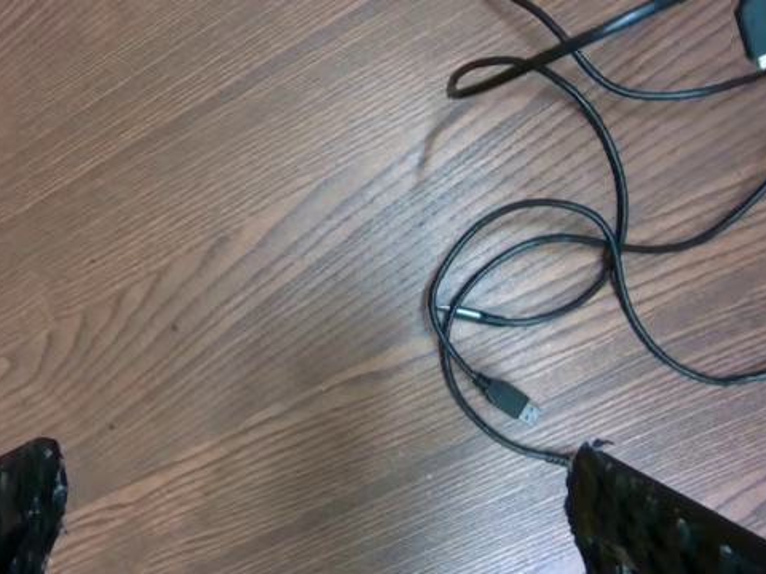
State whether the plug at (x=763, y=56) appears left or right of the gripper.
right
From the wrist camera's point of view, how high or low is the plug at (x=763, y=56) relative to the gripper's aim? Report lengths in centimetres. Digits only. Count down as positive.
-6.1
What distance separates the plug at (x=763, y=56) from the camera? Report lengths in centimetres. Digits only.
31.3
